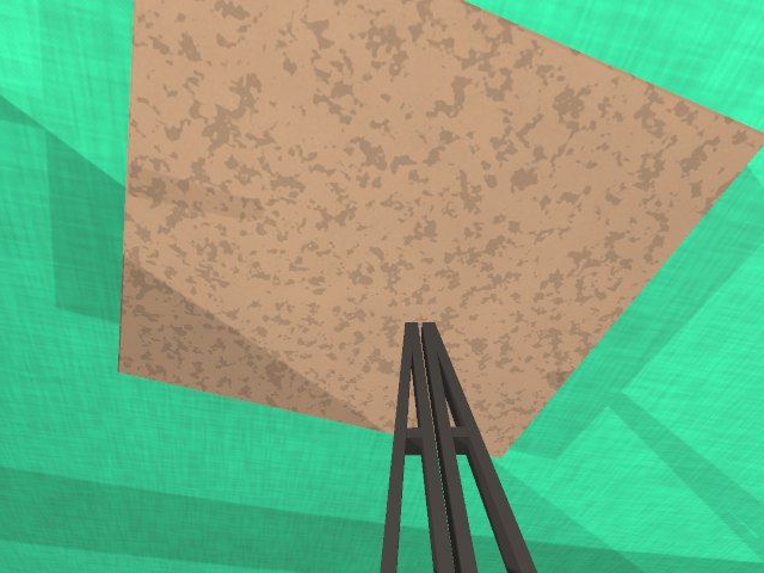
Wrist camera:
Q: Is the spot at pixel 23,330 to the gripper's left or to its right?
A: left
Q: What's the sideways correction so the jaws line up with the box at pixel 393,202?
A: 5 millimetres left
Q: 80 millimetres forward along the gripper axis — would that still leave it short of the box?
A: no
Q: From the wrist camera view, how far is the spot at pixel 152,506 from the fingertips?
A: about 238 millimetres
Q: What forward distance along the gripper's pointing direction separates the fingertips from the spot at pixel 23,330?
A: about 65 millimetres
